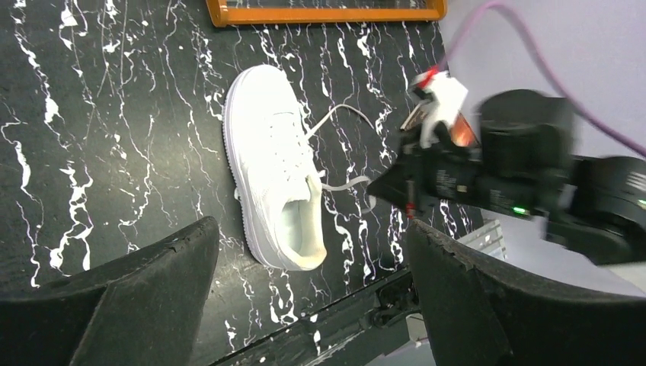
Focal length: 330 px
- tool tip to the sneaker near (270, 154), distance please
- 271 mm
